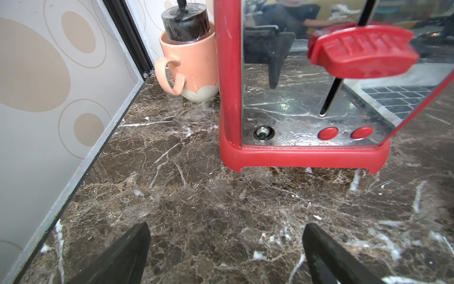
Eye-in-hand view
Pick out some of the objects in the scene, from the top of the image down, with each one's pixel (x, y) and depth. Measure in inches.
1. black cylindrical object: [190, 24]; 8.2 in
2. pink mug: [192, 66]; 9.2 in
3. red toaster: [301, 84]; 4.2 in

